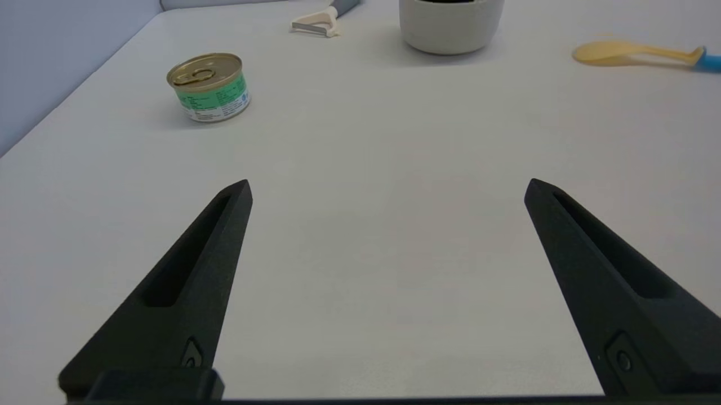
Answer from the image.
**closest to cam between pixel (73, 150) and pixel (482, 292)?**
Pixel (482, 292)

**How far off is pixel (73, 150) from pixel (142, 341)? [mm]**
350 mm

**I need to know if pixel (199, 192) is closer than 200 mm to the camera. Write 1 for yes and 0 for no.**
0

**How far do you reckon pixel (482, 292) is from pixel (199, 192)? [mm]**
212 mm

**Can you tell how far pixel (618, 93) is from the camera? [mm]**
318 mm

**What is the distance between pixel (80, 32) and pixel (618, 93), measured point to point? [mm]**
571 mm

